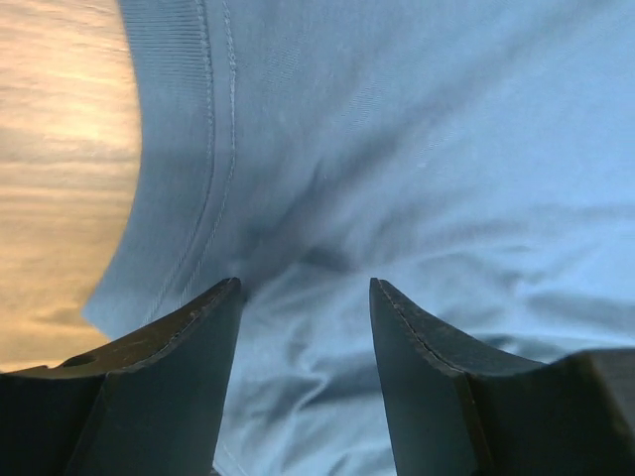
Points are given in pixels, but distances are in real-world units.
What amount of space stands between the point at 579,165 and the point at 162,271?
18.7 centimetres

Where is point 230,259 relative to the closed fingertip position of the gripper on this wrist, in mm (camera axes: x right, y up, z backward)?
(-31, 10, -11)

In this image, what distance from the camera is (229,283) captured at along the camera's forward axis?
0.14 meters

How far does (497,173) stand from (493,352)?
4.50 inches

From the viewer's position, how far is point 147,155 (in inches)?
5.10

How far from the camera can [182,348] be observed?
0.09 meters

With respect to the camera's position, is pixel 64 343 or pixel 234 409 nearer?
pixel 64 343

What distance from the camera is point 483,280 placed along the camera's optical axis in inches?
7.97

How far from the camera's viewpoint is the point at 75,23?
0.354ft

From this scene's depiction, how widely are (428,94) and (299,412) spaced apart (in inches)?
6.77

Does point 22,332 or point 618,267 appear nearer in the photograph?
point 22,332

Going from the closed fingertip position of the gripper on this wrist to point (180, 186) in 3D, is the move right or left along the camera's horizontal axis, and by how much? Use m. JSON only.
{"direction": "left", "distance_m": 0.043}

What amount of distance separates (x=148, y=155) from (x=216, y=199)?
0.03 meters

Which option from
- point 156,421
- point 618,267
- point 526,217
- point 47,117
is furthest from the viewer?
point 618,267

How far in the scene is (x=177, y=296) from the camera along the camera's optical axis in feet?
0.53

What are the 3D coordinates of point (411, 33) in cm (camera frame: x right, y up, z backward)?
(3.0, 7.0, -12.9)

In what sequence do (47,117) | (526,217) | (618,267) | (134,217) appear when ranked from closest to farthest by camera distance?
(47,117), (134,217), (526,217), (618,267)

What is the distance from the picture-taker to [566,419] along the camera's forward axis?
3.8 cm

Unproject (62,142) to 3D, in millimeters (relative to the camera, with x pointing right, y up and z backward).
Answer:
(-82, 32, -122)

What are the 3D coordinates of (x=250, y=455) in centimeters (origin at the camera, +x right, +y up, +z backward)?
(-4.0, -12.0, -21.8)

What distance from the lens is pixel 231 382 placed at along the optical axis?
0.639ft

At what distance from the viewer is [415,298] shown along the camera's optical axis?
0.20m

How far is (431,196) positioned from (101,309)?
144mm

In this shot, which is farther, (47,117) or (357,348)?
(357,348)

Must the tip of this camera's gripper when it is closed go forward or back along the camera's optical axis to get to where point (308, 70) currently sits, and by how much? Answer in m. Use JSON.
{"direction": "back", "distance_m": 0.022}

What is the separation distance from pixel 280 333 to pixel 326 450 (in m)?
0.10

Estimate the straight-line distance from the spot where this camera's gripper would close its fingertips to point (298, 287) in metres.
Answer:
0.03
